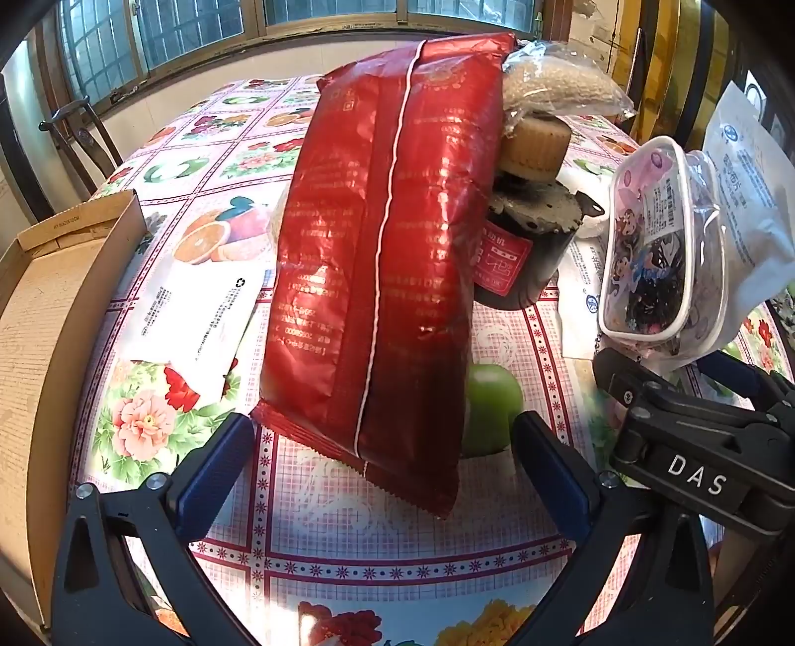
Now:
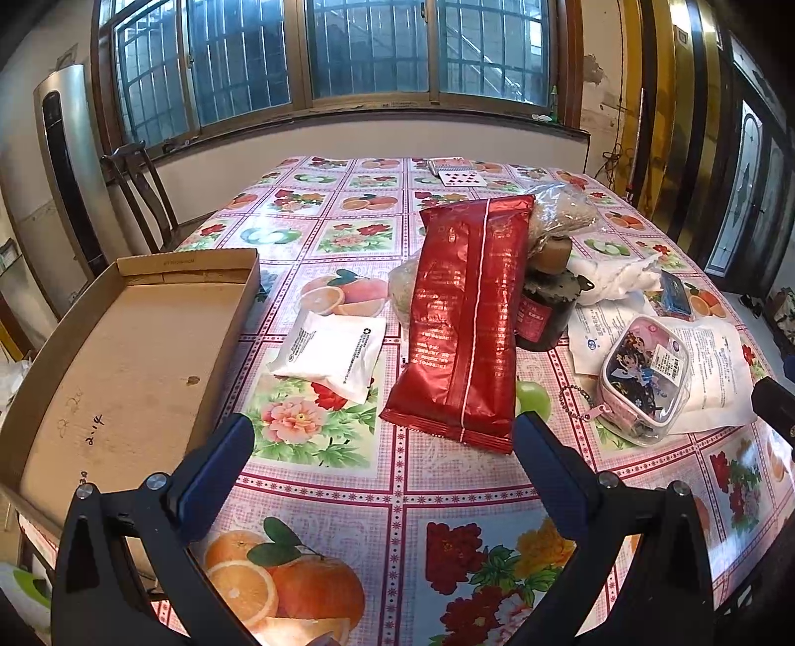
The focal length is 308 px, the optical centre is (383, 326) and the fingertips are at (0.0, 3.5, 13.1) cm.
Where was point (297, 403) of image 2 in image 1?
[147, 399]
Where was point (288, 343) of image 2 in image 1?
[143, 310]
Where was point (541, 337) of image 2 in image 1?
[513, 289]
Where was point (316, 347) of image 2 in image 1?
[169, 314]
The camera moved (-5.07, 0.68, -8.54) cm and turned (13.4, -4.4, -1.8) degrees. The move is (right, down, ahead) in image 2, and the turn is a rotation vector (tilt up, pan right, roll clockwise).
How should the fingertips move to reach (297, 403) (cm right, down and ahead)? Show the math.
Same point in image 1: (147, 399)
Lens distortion: too large to triangulate
Depth by eye ≈ 19.8 cm
Right of the camera ≈ -5.9 cm
Down from the camera ≈ 5.2 cm
From the fingertips = (right, down, depth) - fingertips = (-5.9, 5.2, 19.8) - (0.0, 3.5, 13.1) = (-5.9, 1.7, 6.7) cm
If I closed now, would that point be between the fingertips? no
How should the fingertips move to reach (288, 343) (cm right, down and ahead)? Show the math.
Same point in image 1: (143, 310)
Lens distortion: too large to triangulate
Depth by eye ≈ 22.2 cm
Right of the camera ≈ -7.1 cm
Down from the camera ≈ 1.3 cm
From the fingertips = (right, down, depth) - fingertips = (-7.1, 1.3, 22.2) - (0.0, 3.5, 13.1) = (-7.1, -2.2, 9.1) cm
If I closed now, would that point be between the fingertips? no
